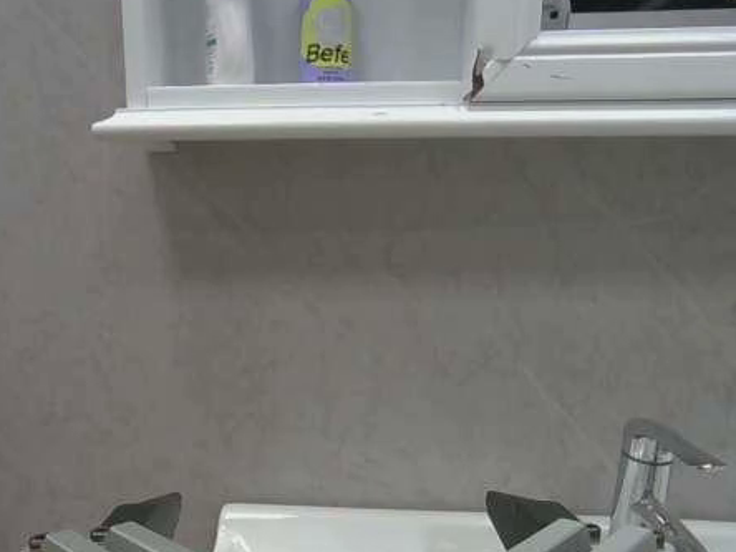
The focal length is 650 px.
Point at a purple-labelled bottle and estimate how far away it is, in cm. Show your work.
Location: (329, 19)
Edge pixels: (300, 15), (353, 16)
Apparent size = √((353 − 300)² + (16 − 15)²) = 53 px
Physical size ≈ 4.4 cm
Distance = focal length × physical size / apparent size = 650 × 4.4 / 53 = 54.0 cm
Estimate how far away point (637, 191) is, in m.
0.597
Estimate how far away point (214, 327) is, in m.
0.664
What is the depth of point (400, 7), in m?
0.587
